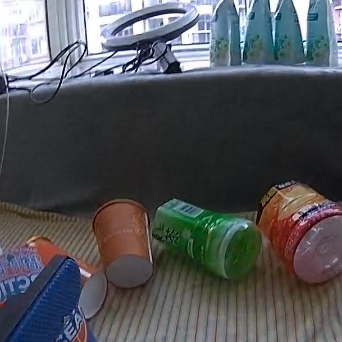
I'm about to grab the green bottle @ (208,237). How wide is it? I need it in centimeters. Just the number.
6.1
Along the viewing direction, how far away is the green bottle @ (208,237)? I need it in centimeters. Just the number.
34.8
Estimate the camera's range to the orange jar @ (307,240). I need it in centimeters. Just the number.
31.5
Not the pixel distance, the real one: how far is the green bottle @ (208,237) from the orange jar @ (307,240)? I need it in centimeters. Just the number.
10.1
